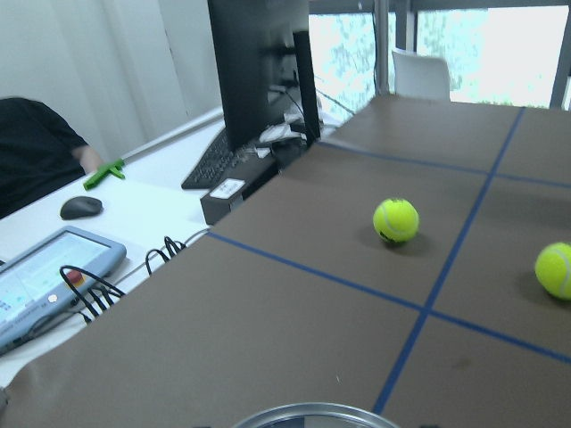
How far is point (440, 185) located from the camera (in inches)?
31.39

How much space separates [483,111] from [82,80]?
2254 millimetres

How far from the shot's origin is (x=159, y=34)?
208.3cm

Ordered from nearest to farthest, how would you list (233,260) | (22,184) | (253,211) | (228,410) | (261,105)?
(228,410) → (233,260) → (253,211) → (261,105) → (22,184)

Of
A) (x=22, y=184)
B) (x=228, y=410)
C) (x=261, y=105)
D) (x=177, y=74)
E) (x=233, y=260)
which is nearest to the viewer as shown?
(x=228, y=410)

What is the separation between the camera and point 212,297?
1.980ft

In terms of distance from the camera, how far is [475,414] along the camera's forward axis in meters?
0.415

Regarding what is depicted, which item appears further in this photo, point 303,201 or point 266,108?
point 266,108

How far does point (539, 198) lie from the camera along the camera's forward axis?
2.365 feet

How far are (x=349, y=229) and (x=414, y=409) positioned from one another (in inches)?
13.10

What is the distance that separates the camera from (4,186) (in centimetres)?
133.0

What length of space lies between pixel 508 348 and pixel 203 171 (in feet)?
2.949

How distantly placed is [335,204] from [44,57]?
2.210 meters

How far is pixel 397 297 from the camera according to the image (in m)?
0.563

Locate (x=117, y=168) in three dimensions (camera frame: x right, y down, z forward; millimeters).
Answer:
(-516, -143, 1270)

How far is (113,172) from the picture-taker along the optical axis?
1249 millimetres

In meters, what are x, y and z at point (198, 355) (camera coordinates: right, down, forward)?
(-0.109, 0.174, 0.517)

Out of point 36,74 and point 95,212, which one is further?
point 36,74

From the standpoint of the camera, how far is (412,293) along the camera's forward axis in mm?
565

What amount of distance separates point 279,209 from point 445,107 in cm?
63.0

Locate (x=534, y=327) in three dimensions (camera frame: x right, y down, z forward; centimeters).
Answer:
(29.8, 13.4, 49.4)

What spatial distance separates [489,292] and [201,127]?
3.971 feet
